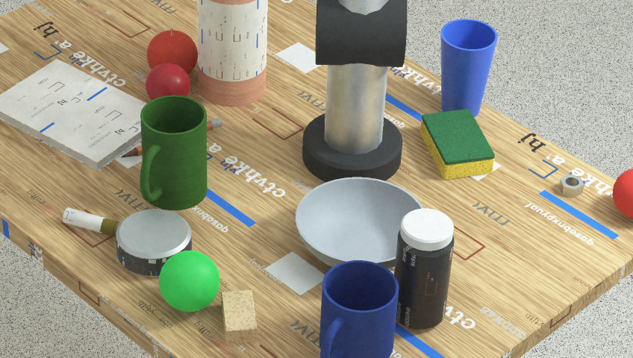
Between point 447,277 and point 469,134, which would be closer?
point 447,277

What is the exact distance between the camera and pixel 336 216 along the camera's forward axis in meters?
1.84

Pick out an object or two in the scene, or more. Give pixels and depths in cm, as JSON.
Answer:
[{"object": "nut", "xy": [571, 186], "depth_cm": 190.2}, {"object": "box", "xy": [239, 316], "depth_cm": 169.6}]

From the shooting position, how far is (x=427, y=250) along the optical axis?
5.388 ft

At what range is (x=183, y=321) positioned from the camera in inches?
67.53

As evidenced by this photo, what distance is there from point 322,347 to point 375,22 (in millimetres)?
392

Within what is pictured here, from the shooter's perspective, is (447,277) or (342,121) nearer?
(447,277)

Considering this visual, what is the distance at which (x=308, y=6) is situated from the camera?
7.260 ft

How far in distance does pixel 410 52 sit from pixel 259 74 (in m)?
1.31

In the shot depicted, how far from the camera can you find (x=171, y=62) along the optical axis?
2.02 metres

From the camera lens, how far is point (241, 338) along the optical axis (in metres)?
1.69

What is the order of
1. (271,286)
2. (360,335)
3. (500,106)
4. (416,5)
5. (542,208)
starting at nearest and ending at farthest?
(360,335)
(271,286)
(542,208)
(500,106)
(416,5)

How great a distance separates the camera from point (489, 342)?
5.604 ft

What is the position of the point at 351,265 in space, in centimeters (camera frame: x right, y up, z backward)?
(3.7, -9.2, -167.6)

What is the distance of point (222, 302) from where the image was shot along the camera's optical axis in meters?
1.72

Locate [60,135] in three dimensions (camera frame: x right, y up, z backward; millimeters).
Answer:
(-316, 54, -1940)

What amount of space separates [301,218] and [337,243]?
0.05 meters

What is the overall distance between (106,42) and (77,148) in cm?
25.1
